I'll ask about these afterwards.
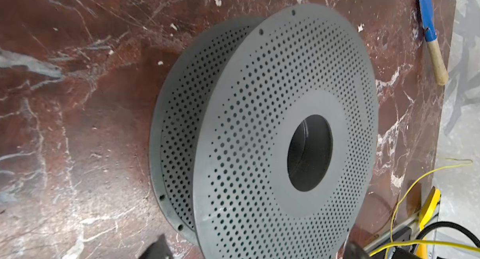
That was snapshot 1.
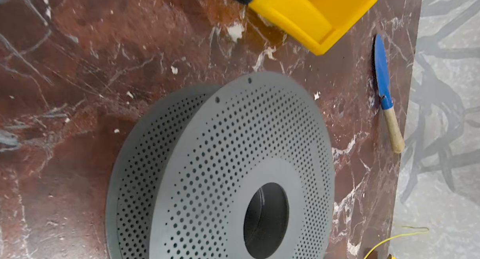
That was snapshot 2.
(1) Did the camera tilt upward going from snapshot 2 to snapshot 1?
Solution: No.
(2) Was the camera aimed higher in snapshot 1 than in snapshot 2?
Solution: No.
